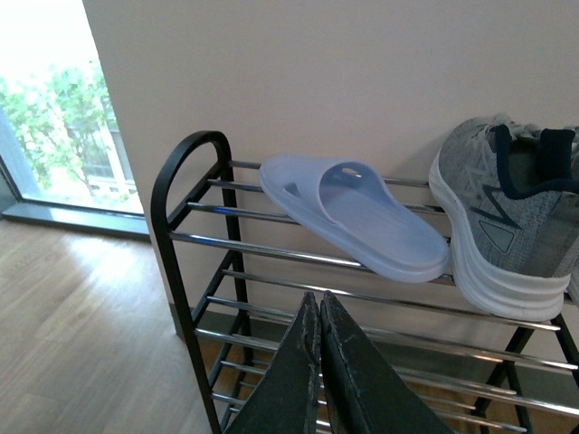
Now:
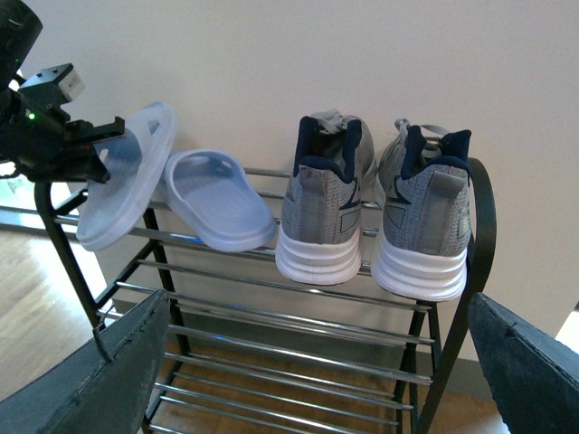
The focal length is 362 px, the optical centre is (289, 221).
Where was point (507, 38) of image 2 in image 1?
[529, 26]
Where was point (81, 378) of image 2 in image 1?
on the gripper
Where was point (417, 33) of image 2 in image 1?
[430, 20]
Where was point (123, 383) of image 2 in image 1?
on the gripper
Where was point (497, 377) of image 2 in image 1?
on the gripper
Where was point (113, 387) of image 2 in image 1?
on the gripper
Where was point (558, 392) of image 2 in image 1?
on the gripper
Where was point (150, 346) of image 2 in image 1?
on the gripper
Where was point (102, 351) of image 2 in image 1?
on the gripper
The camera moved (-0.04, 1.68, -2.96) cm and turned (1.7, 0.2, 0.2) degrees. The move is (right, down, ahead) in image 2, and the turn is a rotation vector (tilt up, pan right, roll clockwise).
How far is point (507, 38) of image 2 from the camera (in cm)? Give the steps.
In image 1: (529, 26)
Lens distortion: small
Without the rotation = (529, 26) rotated by (-1.7, -0.2, -0.2) degrees = (523, 39)
Shift in x = 523 - 507 = 16 px
Pixels from centre = 523 - 289 = 234 px
Depth = (focal length * move right - pixels from centre * move ahead) / shift = (362 * (-0.04) - 234 * (-2.96)) / 16 = (-14.48 - (-692.64)) / 16 = 678.16 / 16 = 42.4 cm
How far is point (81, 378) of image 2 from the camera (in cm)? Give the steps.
In image 1: it moves with the camera, so can't triangulate
Estimated depth: about 6.5 cm
